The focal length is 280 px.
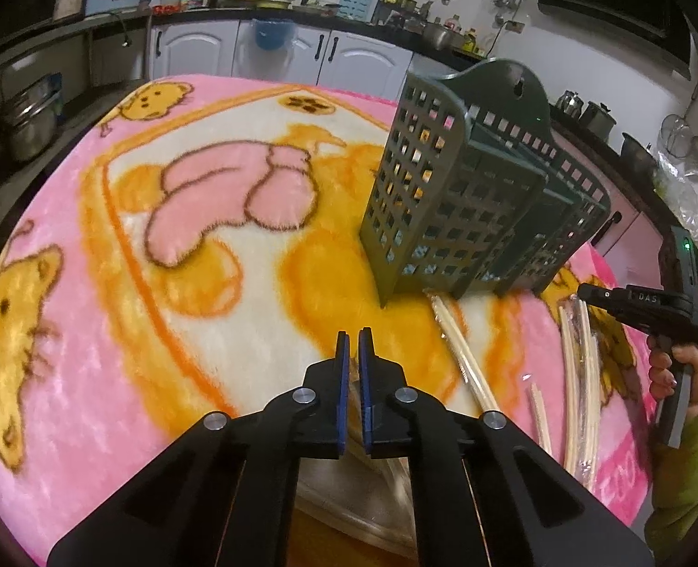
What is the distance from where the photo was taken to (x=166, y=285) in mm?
138

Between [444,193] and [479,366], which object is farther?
[479,366]

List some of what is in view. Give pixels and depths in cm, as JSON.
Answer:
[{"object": "green basket", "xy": [463, 202], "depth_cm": 12.2}, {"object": "blanket", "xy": [120, 266], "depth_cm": 13.4}]

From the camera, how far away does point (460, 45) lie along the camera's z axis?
966 mm

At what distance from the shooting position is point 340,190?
236 millimetres

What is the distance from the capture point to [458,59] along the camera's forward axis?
2.386ft

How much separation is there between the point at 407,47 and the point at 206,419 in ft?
4.891

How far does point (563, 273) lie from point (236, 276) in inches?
13.44

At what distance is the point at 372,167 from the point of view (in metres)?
0.278

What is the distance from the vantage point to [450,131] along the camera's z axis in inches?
3.98

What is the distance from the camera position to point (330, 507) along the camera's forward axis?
96 millimetres

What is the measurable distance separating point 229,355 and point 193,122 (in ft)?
0.960

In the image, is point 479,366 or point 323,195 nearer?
point 479,366

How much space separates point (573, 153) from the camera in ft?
1.417

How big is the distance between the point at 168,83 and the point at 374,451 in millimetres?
565

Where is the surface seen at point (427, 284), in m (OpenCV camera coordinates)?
(0.049, 0.001, 0.174)

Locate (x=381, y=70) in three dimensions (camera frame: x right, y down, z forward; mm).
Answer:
(153, -1001, 1054)

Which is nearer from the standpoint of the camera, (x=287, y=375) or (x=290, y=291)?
(x=287, y=375)
